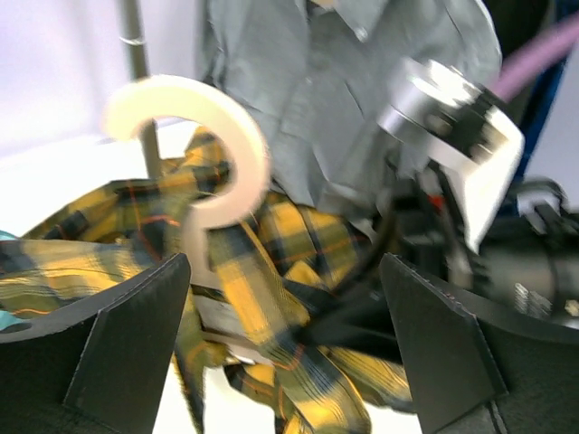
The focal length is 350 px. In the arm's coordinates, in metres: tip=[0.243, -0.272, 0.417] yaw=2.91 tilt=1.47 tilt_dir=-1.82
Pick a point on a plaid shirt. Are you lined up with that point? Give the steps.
Plaid shirt: at (290, 249)
Where the gripper would land if it went straight down: (267, 320)
Gap right in the image ≈ 0.064 m
Gap up in the image ≈ 0.222 m
Image right, in the arm's axes = (cos(yaw), sin(yaw)) = (cos(2.91), sin(2.91)) = (-0.973, 0.230)
Image up, in the arm's axes = (-sin(yaw), cos(yaw)) = (-0.230, -0.973)
Move = gap right · image right + gap up · image up = 0.064 · (-0.973, 0.230) + 0.222 · (-0.230, -0.973) = (-0.113, -0.201) m
New position = tip + move = (0.243, -0.272) + (-0.113, -0.201) = (0.130, -0.473) m
Distance to move = √((-0.113)² + (-0.201)²) = 0.231 m
Lined up (within 0.02 m)? 0.231 ≥ 0.02, so no
